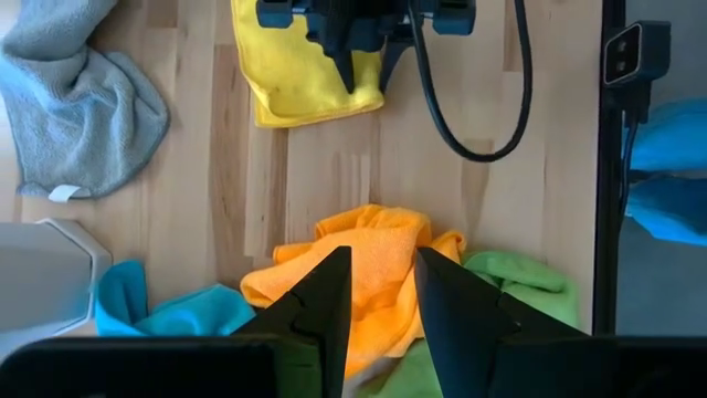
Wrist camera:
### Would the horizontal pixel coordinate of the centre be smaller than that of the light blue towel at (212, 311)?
No.

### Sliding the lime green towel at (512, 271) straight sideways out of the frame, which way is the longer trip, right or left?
Left.

